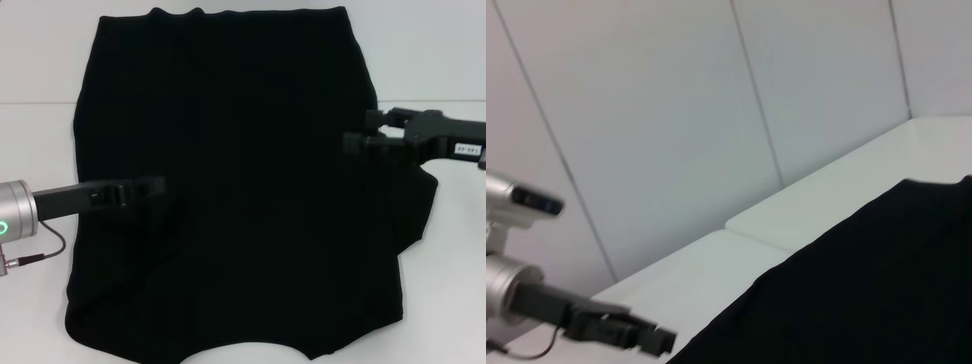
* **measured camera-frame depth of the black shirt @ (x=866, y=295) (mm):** 524
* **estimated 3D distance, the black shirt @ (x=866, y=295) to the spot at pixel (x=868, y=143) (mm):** 593
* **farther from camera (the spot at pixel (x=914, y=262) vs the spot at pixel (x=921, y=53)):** spot at pixel (x=921, y=53)
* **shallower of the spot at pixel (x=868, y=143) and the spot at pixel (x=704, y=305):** spot at pixel (x=704, y=305)
